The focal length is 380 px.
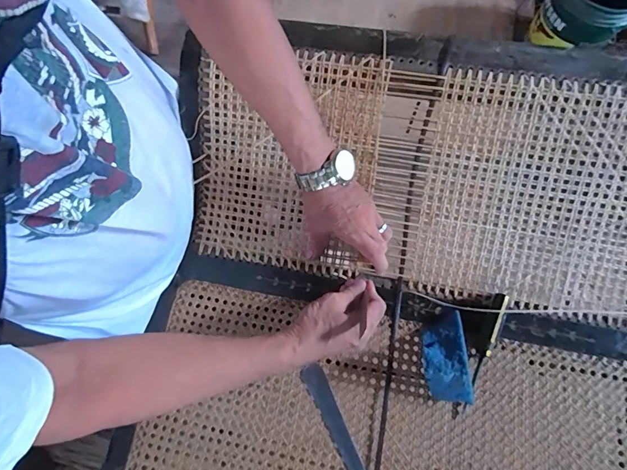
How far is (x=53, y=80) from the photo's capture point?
9.71 inches

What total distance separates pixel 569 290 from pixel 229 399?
18.95 inches

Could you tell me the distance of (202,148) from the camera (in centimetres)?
56.3

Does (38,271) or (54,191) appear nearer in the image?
(54,191)

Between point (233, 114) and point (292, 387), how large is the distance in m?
0.39

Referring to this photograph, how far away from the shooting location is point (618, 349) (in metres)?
0.49

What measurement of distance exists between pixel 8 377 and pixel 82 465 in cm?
112.5

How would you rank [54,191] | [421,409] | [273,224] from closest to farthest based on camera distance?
[54,191]
[421,409]
[273,224]

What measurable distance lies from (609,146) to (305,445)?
0.54 metres

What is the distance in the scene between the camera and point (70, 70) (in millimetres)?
255

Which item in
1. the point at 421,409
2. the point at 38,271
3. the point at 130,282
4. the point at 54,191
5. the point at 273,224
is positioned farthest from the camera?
the point at 273,224

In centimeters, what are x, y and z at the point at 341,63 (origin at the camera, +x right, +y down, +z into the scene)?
(3.7, -22.6, 49.5)

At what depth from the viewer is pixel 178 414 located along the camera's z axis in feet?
1.65

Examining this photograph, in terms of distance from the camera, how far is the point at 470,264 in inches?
20.34

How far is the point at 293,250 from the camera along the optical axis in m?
0.55

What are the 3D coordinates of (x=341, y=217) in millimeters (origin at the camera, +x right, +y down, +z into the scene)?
(34, -21, 464)

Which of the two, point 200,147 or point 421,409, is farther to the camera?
point 200,147

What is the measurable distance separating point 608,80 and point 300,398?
21.95 inches

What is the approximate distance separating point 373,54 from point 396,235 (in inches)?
9.58

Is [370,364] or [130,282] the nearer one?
[130,282]

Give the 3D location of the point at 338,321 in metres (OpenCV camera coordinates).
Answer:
(0.030, 0.102, 0.444)

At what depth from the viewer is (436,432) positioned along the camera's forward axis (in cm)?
47.5

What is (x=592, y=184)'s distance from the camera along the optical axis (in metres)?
0.48
